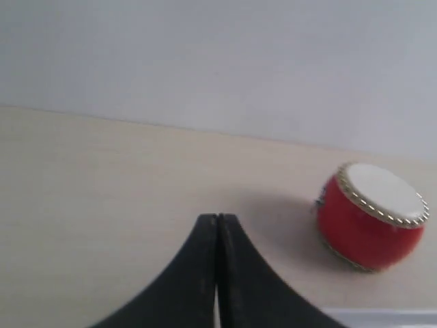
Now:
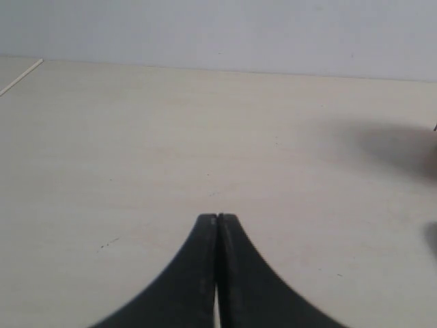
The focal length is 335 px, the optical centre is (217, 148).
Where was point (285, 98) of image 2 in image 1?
[183, 161]
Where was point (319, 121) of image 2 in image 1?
[212, 190]
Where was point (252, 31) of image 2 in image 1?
[154, 89]
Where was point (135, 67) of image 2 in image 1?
[22, 112]
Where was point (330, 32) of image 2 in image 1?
[228, 98]
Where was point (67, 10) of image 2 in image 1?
out of view
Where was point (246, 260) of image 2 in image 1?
on the gripper
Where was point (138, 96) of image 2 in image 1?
[19, 153]
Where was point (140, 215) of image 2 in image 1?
out of view
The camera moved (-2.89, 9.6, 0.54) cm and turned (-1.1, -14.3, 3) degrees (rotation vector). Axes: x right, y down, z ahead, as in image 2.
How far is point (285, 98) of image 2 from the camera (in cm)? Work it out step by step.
In image 1: (183, 161)
Lens distortion: small
With the camera's turn undone = (183, 161) rotated by (1.1, 14.3, -3) degrees = (268, 154)
Disparity in y = 154 − 98 = 56 px
Pixels from centre = 154 − 148 = 6 px
Depth = (focal length × move down − pixels from centre × move ahead) / disparity = (335 × 9.6 − 6 × 0.54) / 56 = (3216 − 3.24) / 56 = 3212.76 / 56 = 57.4 cm
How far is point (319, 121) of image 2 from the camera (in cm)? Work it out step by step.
In image 1: (212, 190)
Lens distortion: small
With the camera's turn undone = (212, 190) rotated by (1.1, 14.3, -3) degrees = (299, 183)
Disparity in y = 183 − 121 = 62 px
Pixels from centre = 183 − 148 = 35 px
Depth = (focal length × move down − pixels from centre × move ahead) / disparity = (335 × 9.6 − 35 × 0.54) / 62 = (3216 − 18.9) / 62 = 3197.1 / 62 = 51.6 cm
